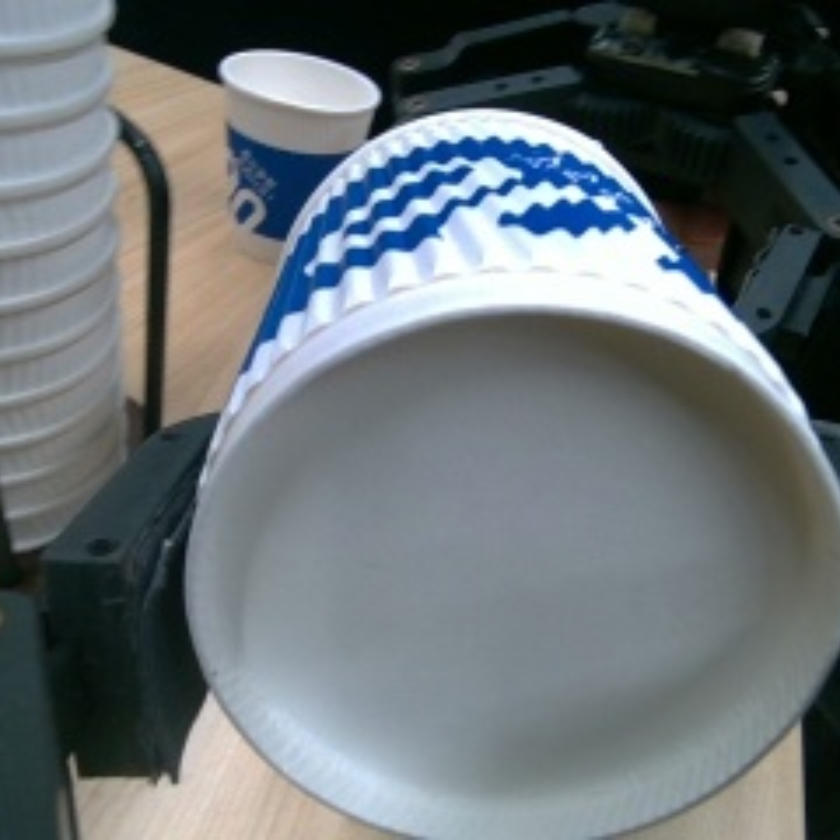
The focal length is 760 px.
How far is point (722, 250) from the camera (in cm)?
21.2
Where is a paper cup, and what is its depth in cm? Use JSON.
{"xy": [523, 572], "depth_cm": 7.1}
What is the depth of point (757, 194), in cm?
17.6
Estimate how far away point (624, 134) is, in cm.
19.9
